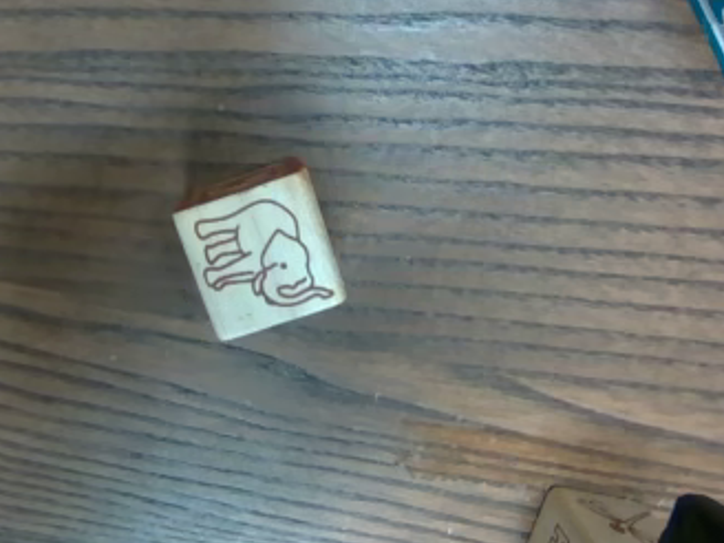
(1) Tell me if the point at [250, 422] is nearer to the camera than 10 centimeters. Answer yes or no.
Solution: no
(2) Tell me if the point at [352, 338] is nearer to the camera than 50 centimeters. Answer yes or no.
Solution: yes
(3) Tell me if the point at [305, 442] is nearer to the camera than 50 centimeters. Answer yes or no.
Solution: yes
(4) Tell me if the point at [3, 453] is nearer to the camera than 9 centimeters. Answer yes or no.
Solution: no
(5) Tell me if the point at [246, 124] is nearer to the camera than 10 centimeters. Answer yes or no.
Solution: no
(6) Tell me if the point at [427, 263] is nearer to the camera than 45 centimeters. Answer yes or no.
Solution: yes
